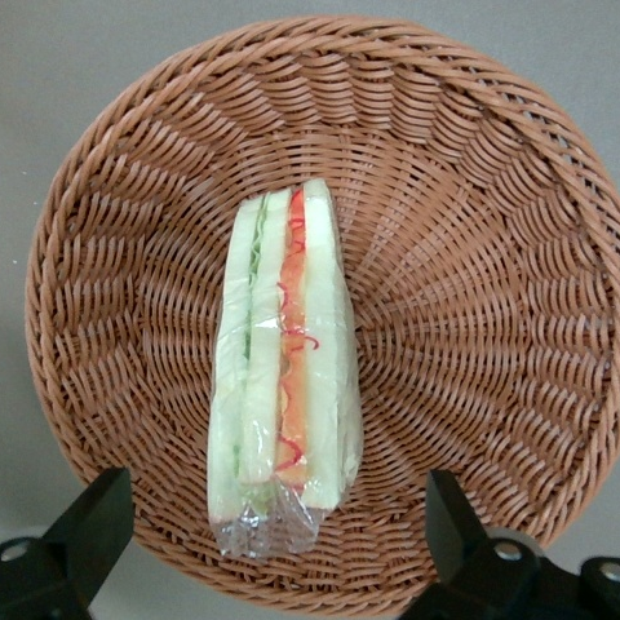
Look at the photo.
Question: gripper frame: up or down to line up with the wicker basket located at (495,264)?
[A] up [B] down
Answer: A

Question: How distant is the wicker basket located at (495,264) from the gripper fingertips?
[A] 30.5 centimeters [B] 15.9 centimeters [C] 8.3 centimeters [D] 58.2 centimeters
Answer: B

